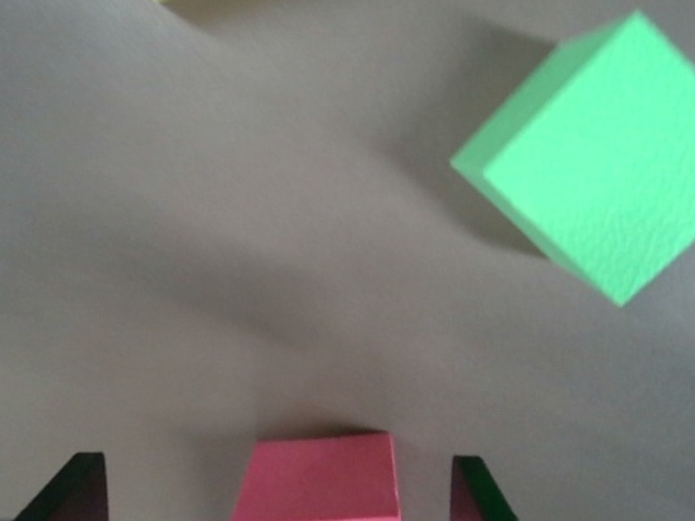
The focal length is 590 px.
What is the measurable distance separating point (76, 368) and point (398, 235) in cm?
15.5

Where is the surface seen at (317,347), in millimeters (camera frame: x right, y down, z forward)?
(-13, 38, 253)

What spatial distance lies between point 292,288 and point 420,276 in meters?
0.053

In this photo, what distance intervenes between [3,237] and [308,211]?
0.435 ft

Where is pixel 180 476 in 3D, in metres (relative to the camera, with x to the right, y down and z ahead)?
(-0.077, 0.100, 0.267)

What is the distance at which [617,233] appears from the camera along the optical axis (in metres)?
0.178

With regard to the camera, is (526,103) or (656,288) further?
(656,288)

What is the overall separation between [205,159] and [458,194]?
10.3cm

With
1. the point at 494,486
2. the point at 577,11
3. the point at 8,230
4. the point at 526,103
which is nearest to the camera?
the point at 494,486

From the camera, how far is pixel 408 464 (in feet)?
0.867

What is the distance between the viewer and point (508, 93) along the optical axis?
0.757 ft

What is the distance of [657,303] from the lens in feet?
0.810

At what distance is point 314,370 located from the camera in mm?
255

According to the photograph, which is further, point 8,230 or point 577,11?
point 8,230

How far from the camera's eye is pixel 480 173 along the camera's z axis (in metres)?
0.179

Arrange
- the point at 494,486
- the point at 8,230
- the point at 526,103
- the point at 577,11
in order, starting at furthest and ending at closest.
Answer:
the point at 8,230
the point at 577,11
the point at 526,103
the point at 494,486

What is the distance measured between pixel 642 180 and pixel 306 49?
0.129m

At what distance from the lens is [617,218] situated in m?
0.177

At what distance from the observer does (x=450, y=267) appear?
0.804ft

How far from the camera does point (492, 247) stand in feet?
0.797

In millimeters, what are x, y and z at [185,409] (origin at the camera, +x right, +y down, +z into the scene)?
(-73, 67, 260)

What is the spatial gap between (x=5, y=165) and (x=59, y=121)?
0.031 metres

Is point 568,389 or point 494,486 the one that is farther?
point 568,389
